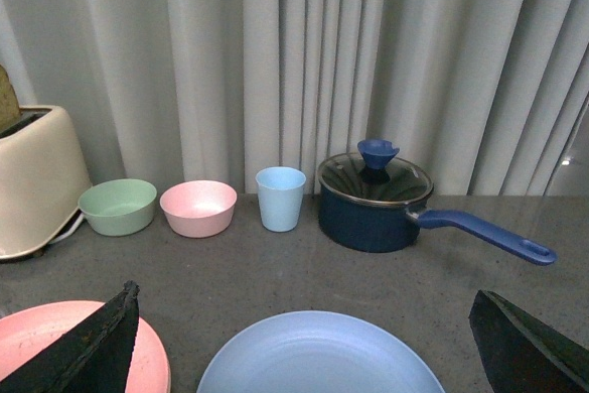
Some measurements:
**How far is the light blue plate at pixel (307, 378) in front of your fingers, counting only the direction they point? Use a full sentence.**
Moving straight along its axis, the tool tip reaches the level of the light blue plate at pixel (307, 378) after 18.0 cm.

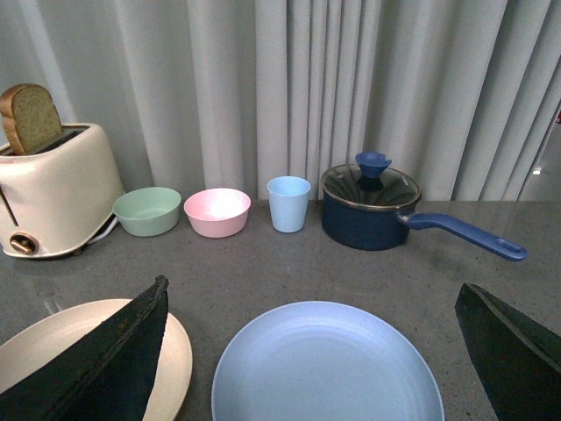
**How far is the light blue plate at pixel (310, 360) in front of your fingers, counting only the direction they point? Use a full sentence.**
Moving straight along its axis, the tool tip reaches the level of the light blue plate at pixel (310, 360) after 18.1 cm.

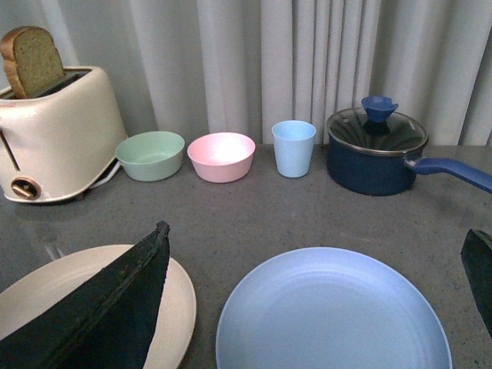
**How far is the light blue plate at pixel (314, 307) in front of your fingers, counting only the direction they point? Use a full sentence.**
Moving straight along its axis, the tool tip reaches the level of the light blue plate at pixel (314, 307) after 18.0 cm.

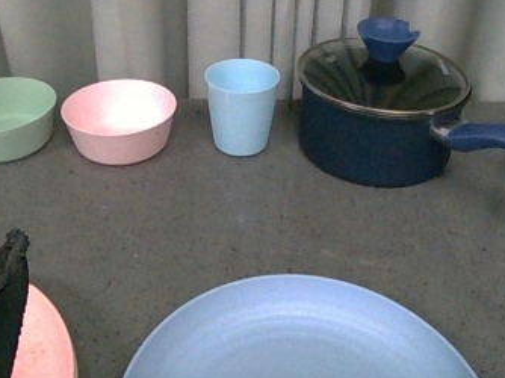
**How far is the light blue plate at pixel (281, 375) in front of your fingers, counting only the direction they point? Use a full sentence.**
Moving straight along its axis, the tool tip reaches the level of the light blue plate at pixel (281, 375) after 18.1 cm.

